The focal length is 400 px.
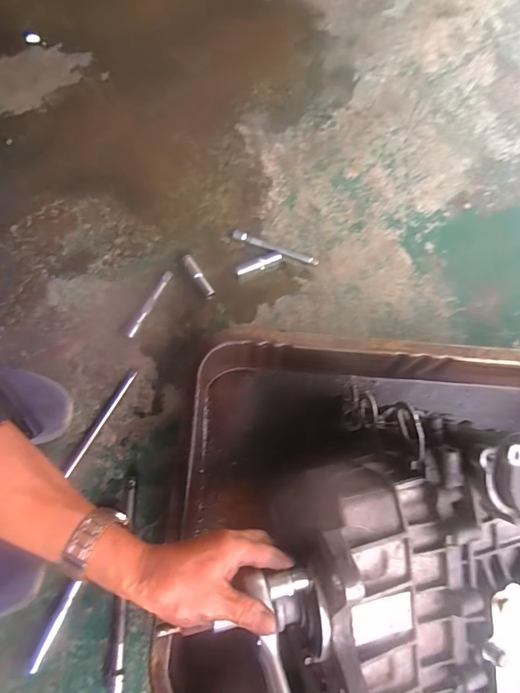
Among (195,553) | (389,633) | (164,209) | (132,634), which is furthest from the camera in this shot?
(164,209)

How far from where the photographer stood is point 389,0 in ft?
2.875

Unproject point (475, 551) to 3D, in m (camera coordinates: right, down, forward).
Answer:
(0.210, 0.200, 0.391)

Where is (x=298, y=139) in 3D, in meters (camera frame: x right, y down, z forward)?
(0.074, -0.397, 0.766)

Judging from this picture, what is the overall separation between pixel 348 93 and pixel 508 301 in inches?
20.18

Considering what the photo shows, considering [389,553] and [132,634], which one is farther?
[132,634]

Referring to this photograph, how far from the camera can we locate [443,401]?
623mm

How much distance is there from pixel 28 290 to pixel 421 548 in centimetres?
64.3

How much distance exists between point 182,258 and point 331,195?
30.2 cm

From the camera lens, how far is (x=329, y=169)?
0.751 meters

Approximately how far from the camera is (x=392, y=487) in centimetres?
38.6

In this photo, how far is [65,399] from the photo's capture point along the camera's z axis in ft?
1.854

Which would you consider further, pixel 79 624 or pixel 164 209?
pixel 164 209

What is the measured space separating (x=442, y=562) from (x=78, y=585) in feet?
1.456

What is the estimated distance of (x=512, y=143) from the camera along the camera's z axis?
794mm

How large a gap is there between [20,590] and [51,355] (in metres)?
0.311

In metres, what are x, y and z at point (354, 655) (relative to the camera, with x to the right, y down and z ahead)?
(0.081, 0.265, 0.344)

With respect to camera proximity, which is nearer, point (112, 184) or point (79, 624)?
point (79, 624)

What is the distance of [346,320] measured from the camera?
661 millimetres

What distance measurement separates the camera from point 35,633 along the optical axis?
505 mm

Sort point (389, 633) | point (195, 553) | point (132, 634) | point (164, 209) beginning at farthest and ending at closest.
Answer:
point (164, 209) → point (132, 634) → point (389, 633) → point (195, 553)

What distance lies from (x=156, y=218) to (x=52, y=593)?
574mm

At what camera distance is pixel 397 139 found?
780 millimetres
